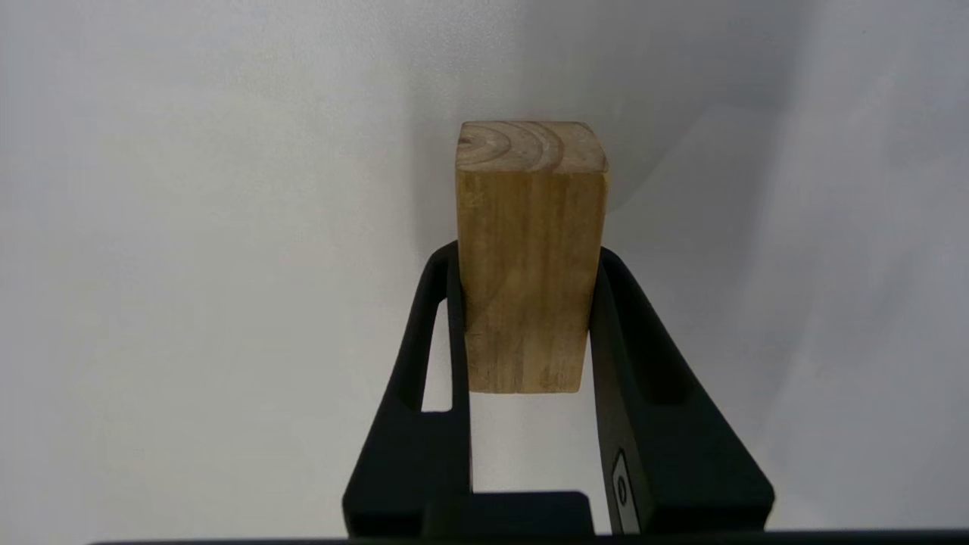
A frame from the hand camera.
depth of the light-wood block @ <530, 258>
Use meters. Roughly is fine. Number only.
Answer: 0.10
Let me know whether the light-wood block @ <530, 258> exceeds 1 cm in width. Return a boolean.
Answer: True
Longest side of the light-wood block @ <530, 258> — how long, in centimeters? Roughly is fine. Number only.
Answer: 7
